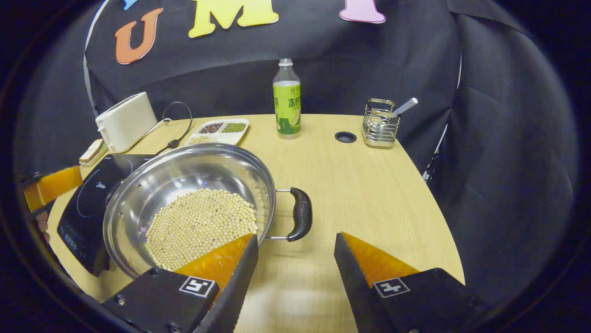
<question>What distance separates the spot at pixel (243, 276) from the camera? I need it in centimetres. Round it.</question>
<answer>9 cm</answer>
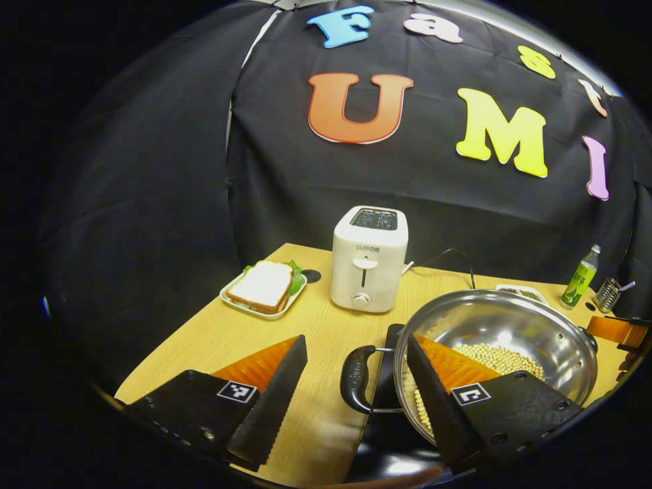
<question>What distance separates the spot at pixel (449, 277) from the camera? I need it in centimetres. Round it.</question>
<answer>47 cm</answer>
